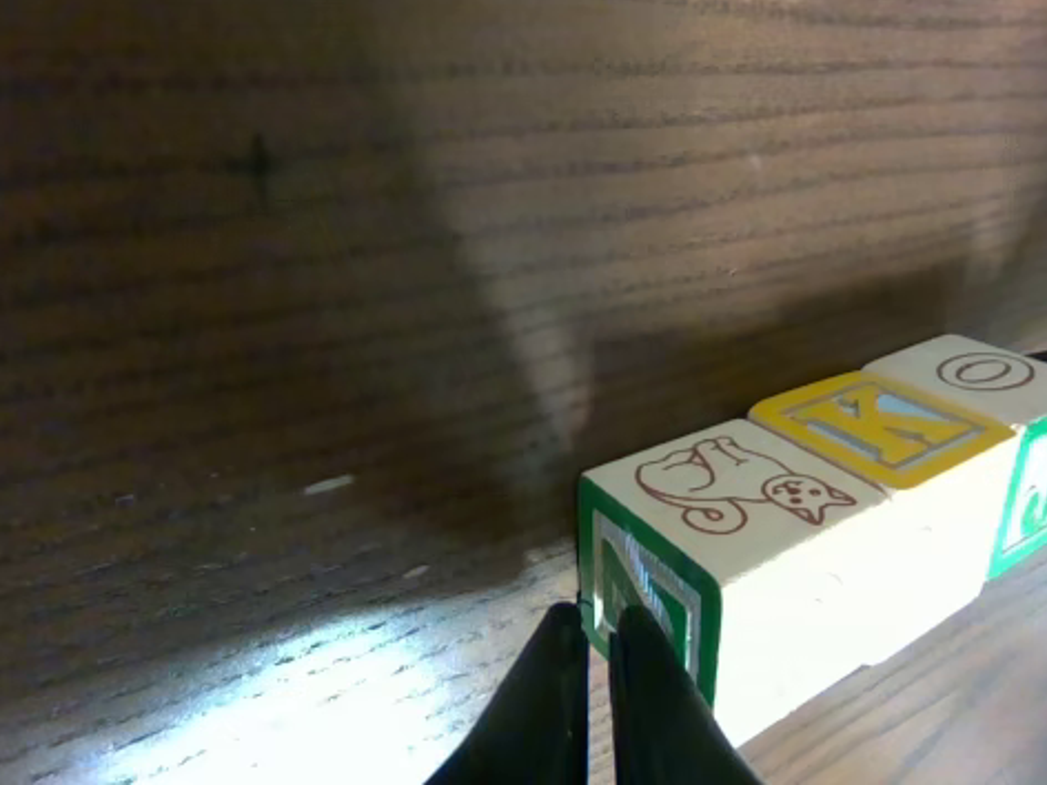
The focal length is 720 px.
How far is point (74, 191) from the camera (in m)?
0.06
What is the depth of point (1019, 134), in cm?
13.6
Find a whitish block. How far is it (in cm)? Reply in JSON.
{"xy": [1041, 398], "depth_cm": 11.7}
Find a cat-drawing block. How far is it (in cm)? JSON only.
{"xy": [730, 533], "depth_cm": 8.8}
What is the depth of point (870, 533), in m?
0.09
